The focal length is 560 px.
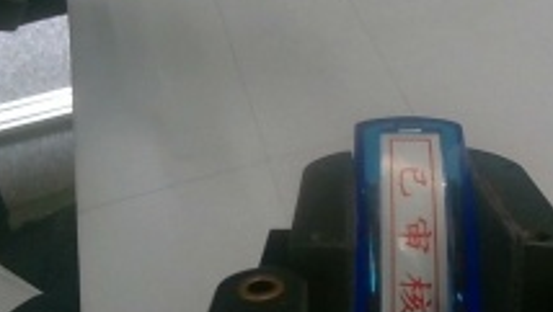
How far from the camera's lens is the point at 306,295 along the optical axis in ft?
0.23

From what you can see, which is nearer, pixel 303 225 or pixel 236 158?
pixel 303 225

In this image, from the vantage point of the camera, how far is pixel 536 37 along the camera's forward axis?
36.7 centimetres

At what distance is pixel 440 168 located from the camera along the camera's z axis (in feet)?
0.29

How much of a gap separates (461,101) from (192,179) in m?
0.17

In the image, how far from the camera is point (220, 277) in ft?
0.94

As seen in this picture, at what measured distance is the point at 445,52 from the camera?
1.203 ft

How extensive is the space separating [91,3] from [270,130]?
0.19m

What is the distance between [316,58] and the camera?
0.38 metres

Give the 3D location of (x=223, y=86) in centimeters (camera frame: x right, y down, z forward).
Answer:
(-3.3, -4.5, 37.2)

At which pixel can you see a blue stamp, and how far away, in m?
[412, 266], 0.082 m

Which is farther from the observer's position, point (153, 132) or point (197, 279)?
point (153, 132)

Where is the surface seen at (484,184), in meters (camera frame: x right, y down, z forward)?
(0.033, 0.004, 0.085)

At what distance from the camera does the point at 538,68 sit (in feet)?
1.14

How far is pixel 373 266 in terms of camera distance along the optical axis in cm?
8.3

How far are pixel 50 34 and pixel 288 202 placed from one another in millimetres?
1394

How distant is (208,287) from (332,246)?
220 millimetres

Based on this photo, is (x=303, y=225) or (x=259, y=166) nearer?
(x=303, y=225)
